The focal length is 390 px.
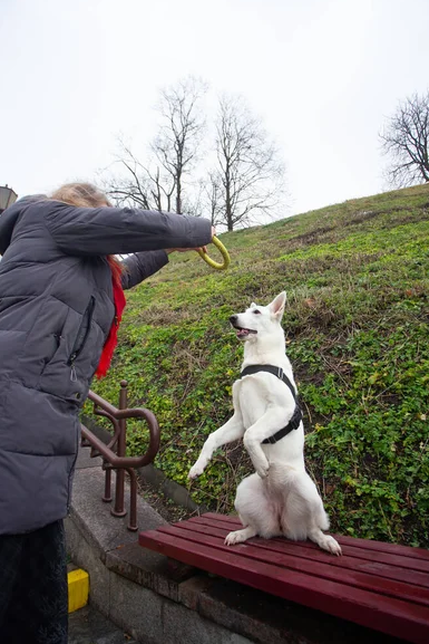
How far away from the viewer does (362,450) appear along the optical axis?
309cm

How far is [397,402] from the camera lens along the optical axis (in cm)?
339

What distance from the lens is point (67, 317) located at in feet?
5.22

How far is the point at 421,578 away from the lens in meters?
1.57

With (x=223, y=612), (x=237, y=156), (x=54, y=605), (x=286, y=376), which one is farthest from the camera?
(x=237, y=156)

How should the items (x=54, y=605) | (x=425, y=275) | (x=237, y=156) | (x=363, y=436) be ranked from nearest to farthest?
1. (x=54, y=605)
2. (x=363, y=436)
3. (x=425, y=275)
4. (x=237, y=156)

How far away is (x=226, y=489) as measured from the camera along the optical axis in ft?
11.3

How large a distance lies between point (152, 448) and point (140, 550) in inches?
27.4

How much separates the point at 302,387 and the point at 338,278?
112 inches

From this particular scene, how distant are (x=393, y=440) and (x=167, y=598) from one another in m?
1.95

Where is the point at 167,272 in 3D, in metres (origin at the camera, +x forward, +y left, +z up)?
(13.05, 1.56, 1.64)

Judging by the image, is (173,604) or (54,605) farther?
(173,604)

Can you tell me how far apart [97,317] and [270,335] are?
1266 mm

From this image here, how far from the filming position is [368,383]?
3.67 m

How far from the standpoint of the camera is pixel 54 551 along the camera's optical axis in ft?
5.23

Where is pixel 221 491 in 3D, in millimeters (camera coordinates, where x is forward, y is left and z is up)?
(3458, -59, -1488)

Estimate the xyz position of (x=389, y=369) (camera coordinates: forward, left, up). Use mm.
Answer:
(3721, -1655, -453)

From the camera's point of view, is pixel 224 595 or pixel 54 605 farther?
pixel 224 595

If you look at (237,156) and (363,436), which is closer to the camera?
(363,436)

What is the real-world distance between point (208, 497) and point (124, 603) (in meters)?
1.07

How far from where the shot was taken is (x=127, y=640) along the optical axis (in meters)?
2.52

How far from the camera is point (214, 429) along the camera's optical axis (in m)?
4.08

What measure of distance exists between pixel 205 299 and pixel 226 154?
105 ft
